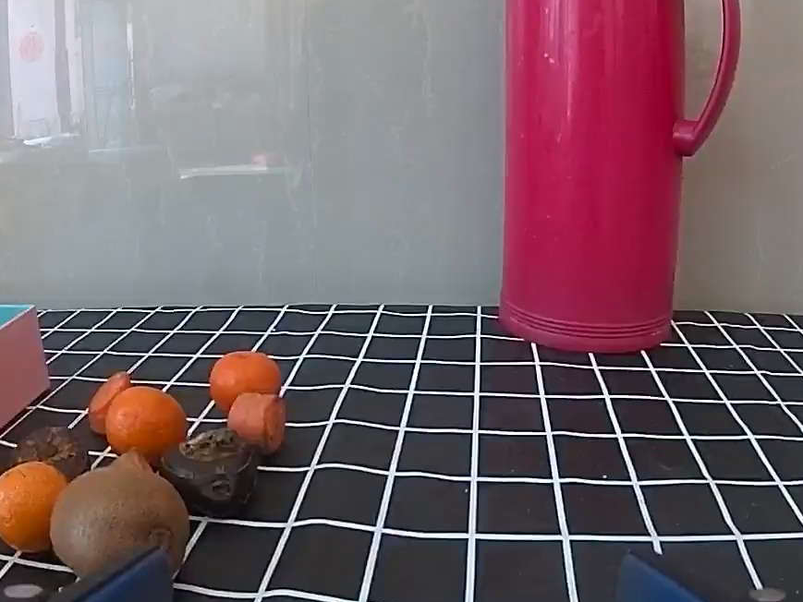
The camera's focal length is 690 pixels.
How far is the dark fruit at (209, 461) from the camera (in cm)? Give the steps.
Actual size ≈ 3.8 cm
Endpoints: (196, 435), (235, 510)
Size in pixels = √((235 − 196)² + (510 − 435)²) = 85 px
Depth = focal length × actual size ÷ size in pixels = 690 × 3.8 ÷ 85 = 30.8 cm
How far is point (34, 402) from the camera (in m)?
0.405
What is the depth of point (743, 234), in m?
0.535
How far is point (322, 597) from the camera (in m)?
0.247
